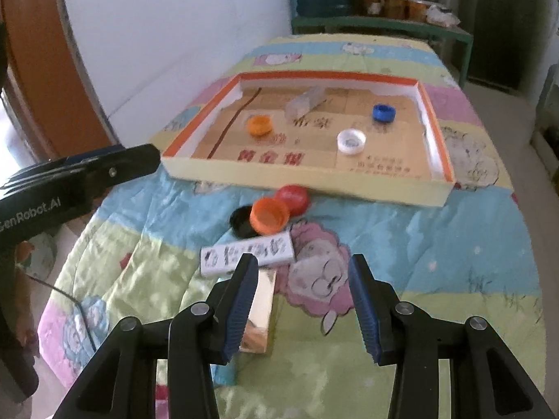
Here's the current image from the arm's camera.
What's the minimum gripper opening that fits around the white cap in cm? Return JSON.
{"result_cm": 3.1}
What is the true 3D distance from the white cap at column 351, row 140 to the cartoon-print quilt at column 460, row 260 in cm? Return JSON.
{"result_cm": 16.7}
